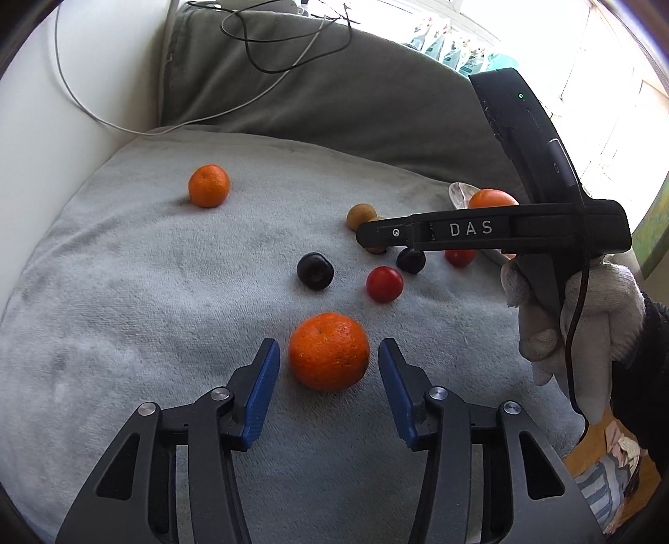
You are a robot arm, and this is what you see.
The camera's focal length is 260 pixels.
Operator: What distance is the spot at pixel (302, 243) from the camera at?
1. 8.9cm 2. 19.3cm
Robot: 2
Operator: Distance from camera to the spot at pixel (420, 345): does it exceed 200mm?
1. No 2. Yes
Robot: 1
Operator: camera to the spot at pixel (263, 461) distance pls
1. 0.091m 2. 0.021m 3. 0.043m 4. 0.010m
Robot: 1
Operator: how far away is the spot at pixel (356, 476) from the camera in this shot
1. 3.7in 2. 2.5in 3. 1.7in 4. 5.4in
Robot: 1
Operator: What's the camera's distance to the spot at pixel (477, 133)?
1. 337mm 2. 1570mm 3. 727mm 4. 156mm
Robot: 1
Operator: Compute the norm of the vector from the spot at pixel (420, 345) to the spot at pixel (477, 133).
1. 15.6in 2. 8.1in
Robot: 1
